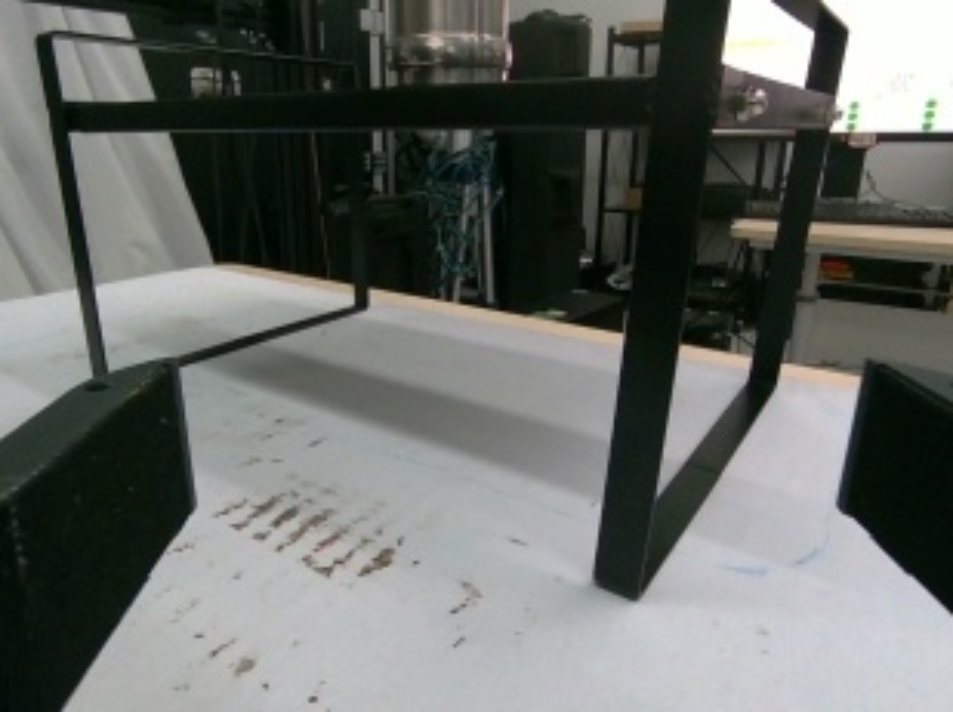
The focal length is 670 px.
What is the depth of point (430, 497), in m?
0.26
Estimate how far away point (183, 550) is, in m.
0.23
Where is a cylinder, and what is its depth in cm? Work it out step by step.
Pixel: (445, 4)
Endpoints: (393, 27), (504, 27)
Apparent size = 504 - 393 = 111 px
Real size ≈ 3.6 cm
Depth = focal length × real size / apparent size = 670 × 3.6 / 111 = 21.7 cm
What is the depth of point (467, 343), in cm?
44.4
